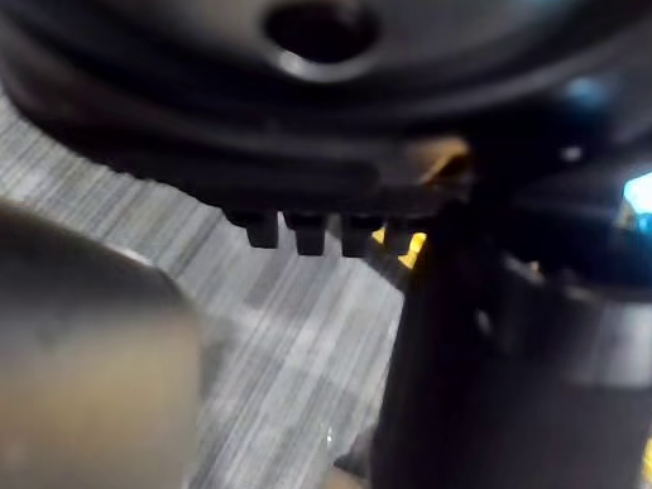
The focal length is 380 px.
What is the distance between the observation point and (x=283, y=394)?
66.5cm

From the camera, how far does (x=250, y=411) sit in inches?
24.90

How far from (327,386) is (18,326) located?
68.5 cm

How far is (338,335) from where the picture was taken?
0.731m

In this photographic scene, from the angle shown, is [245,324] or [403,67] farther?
[245,324]

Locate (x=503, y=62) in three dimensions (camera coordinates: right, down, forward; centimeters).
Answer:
(2.0, -2.0, 4.3)

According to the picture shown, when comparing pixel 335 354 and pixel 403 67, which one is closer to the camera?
pixel 403 67

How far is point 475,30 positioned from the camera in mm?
42

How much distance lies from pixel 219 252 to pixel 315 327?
0.747 feet

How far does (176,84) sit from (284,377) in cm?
67.8

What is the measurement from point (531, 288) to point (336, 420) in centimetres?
75.2

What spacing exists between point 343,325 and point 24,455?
0.665 metres

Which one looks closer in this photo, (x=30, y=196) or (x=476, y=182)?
(x=476, y=182)

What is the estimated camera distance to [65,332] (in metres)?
0.088

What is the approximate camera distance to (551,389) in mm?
40

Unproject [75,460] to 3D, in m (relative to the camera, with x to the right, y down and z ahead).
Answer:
(-0.073, 0.063, 0.105)

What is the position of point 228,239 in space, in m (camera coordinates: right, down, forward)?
(-0.167, -0.007, 0.647)

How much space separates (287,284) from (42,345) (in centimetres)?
61.1

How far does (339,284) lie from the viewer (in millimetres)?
743

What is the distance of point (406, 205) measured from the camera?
2.47 inches

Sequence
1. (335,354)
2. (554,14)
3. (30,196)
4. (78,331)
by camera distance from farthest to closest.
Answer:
(335,354) > (30,196) > (78,331) > (554,14)

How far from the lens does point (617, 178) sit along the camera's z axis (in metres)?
0.049

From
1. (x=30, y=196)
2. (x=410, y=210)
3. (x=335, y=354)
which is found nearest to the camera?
(x=410, y=210)
